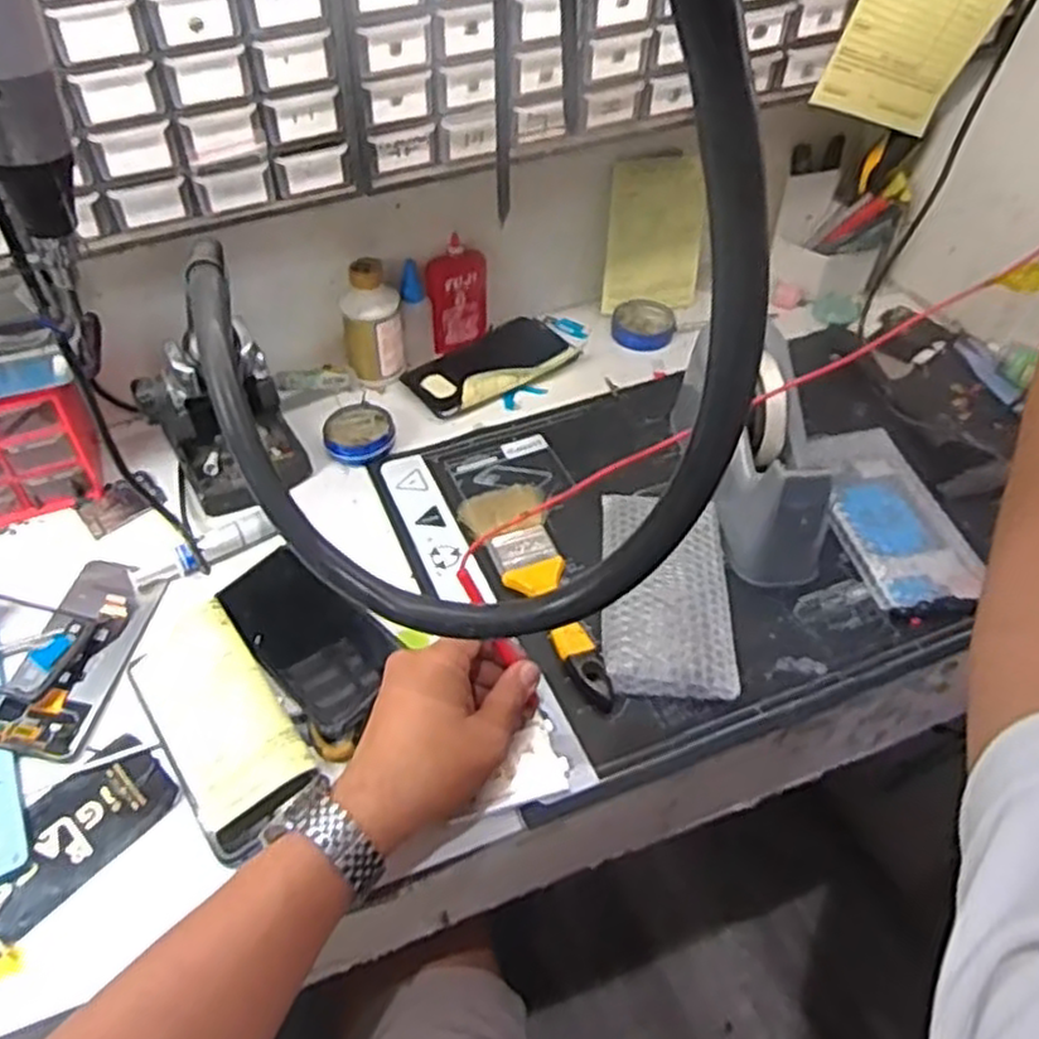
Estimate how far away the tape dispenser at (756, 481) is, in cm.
64.7
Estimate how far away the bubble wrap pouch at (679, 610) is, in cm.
60.0
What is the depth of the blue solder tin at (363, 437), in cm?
74.1
